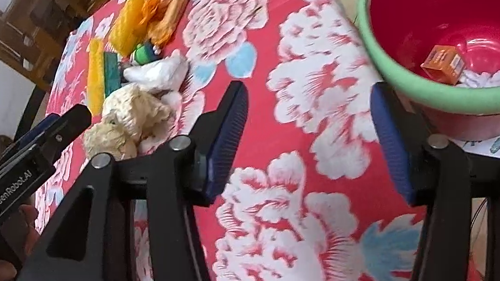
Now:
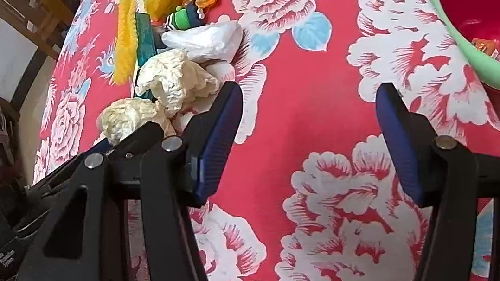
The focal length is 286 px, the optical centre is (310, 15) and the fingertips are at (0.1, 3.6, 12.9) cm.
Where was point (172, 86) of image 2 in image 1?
[124, 117]
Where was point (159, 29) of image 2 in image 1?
[125, 65]
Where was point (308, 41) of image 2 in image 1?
[237, 70]
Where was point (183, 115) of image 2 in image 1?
[144, 140]
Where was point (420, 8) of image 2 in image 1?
[335, 31]
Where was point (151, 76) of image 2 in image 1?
[109, 110]
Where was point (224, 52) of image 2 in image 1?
[170, 83]
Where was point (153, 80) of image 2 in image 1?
[111, 113]
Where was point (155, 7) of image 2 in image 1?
[119, 46]
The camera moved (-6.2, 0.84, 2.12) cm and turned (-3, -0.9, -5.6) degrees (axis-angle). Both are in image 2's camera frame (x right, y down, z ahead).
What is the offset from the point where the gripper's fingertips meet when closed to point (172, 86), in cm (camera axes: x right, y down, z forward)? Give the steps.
Match in image 1: (124, 117)
Lens distortion: too large to triangulate
Depth by eye ≈ 17.2 cm
Right of the camera ≈ -9.3 cm
Down from the camera ≈ 4.8 cm
From the fingertips = (right, down, depth) - fingertips = (-9.3, 4.8, 17.2) - (0.1, 3.6, 12.9) = (-9.4, 1.2, 4.3) cm
Between the fingers? no
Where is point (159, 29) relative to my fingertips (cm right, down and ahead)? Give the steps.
Match in image 1: (125, 65)
Lens distortion: too large to triangulate
Depth by eye ≈ 27.7 cm
Right of the camera ≈ -16.3 cm
Down from the camera ≈ 1.6 cm
From the fingertips = (right, down, depth) - fingertips = (-16.3, 1.6, 27.7) - (0.1, 3.6, 12.9) = (-16.4, -2.0, 14.8) cm
Between the fingers? no
